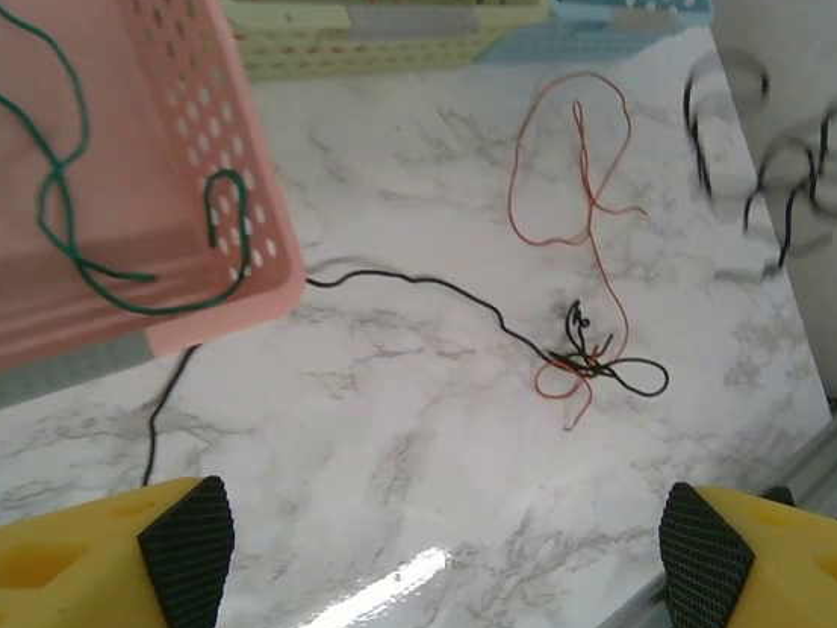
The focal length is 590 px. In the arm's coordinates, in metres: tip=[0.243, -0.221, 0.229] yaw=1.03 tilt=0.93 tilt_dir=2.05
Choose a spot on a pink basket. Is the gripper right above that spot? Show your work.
Pink basket: at (144, 35)
Spot straight below the gripper: (178, 485)
Error right in the picture ≈ -0.045 m
Error up in the picture ≈ 0.206 m
Picture right, in the arm's axes = (cos(yaw), sin(yaw)) = (cos(1.03), sin(1.03)) = (0.515, 0.857)
Picture up, in the arm's axes = (-sin(yaw), cos(yaw)) = (-0.857, 0.515)
Move = error right · picture right + error up · picture up = -0.045 · (0.515, 0.857) + 0.206 · (-0.857, 0.515) = (-0.200, 0.068) m
Target = tip + move = (0.243, -0.221) + (-0.200, 0.068) = (0.043, -0.153) m
Length of the move = √((-0.200)² + 0.068²) = 0.211 m
Lined up (within 0.02 m)? 0.211 ≥ 0.02, so no
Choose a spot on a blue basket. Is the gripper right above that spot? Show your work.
Blue basket: at (612, 12)
Spot straight below the gripper: (178, 485)
Error right in the picture ≈ 0.216 m
Error up in the picture ≈ 0.307 m
Picture right, in the arm's axes = (cos(yaw), sin(yaw)) = (cos(1.03), sin(1.03)) = (0.515, 0.857)
Picture up, in the arm's axes = (-sin(yaw), cos(yaw)) = (-0.857, 0.515)
Move = error right · picture right + error up · picture up = 0.216 · (0.515, 0.857) + 0.307 · (-0.857, 0.515) = (-0.152, 0.343) m
Target = tip + move = (0.243, -0.221) + (-0.152, 0.343) = (0.091, 0.122) m
Length of the move = √((-0.152)² + 0.343²) = 0.375 m
Lined up (within 0.02 m)? 0.375 ≥ 0.02, so no
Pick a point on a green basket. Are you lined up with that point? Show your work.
Green basket: at (309, 24)
Spot straight below the gripper: (178, 485)
Error right in the picture ≈ 0.015 m
Error up in the picture ≈ 0.199 m
Picture right, in the arm's axes = (cos(yaw), sin(yaw)) = (cos(1.03), sin(1.03)) = (0.515, 0.857)
Picture up, in the arm's axes = (-sin(yaw), cos(yaw)) = (-0.857, 0.515)
Move = error right · picture right + error up · picture up = 0.015 · (0.515, 0.857) + 0.199 · (-0.857, 0.515) = (-0.163, 0.115) m
Target = tip + move = (0.243, -0.221) + (-0.163, 0.115) = (0.080, -0.106) m
Length of the move = √((-0.163)² + 0.115²) = 0.199 m
Lined up (within 0.02 m)? 0.199 ≥ 0.02, so no
